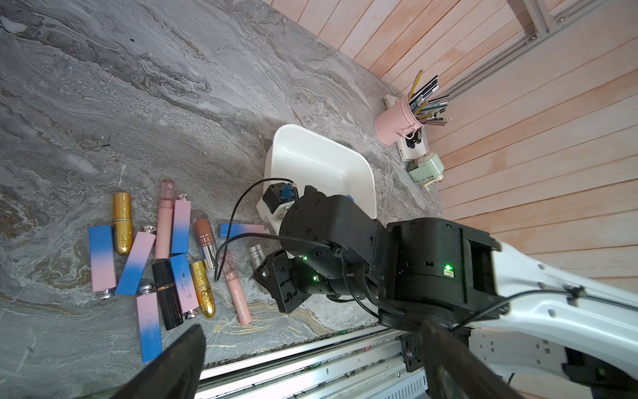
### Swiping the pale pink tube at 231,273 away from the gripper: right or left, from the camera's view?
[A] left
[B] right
[A]

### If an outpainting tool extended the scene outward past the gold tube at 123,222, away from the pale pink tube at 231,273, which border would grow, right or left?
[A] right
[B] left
[B]

